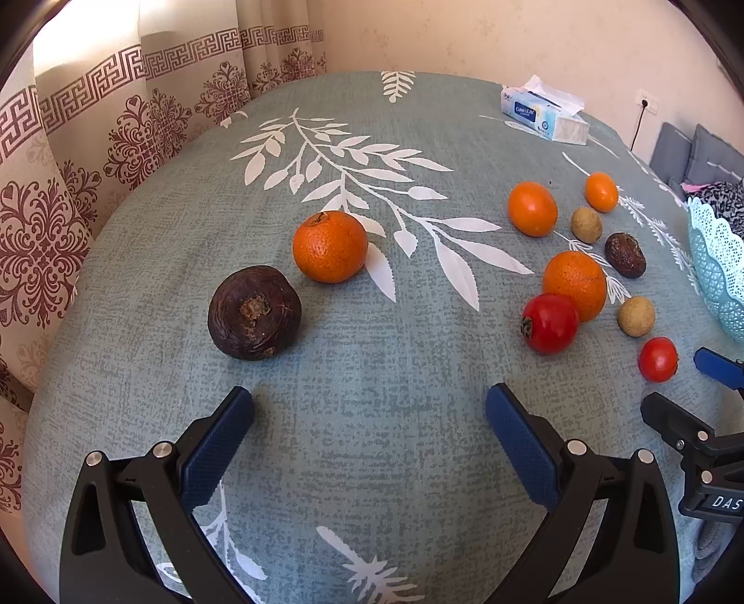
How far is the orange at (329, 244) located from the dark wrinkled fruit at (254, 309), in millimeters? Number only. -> 45
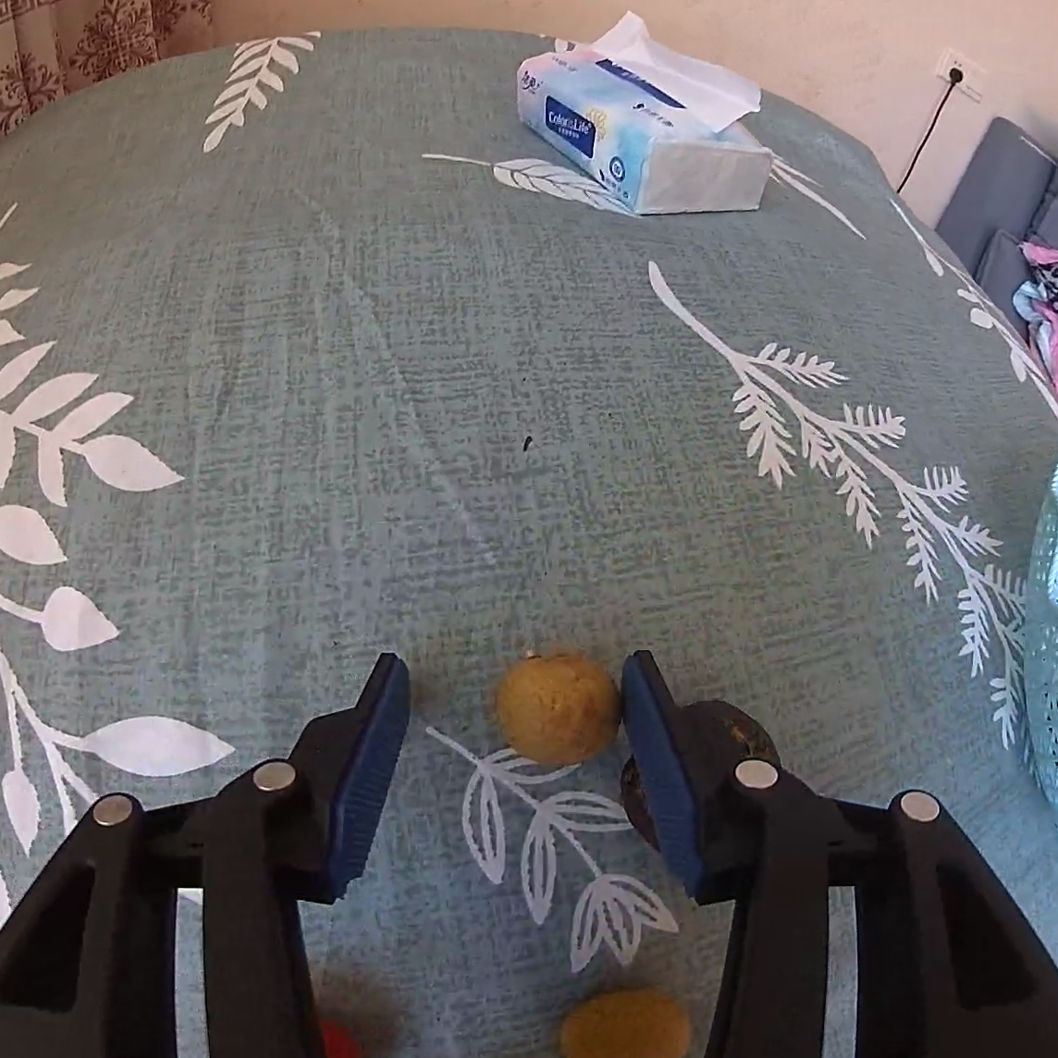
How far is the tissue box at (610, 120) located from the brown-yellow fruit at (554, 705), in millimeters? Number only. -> 250
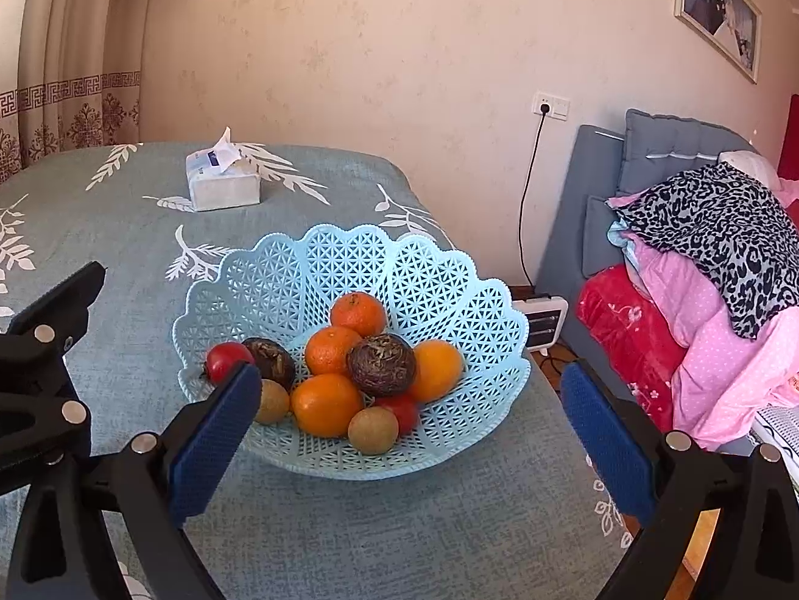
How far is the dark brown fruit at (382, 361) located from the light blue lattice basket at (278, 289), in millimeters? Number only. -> 124
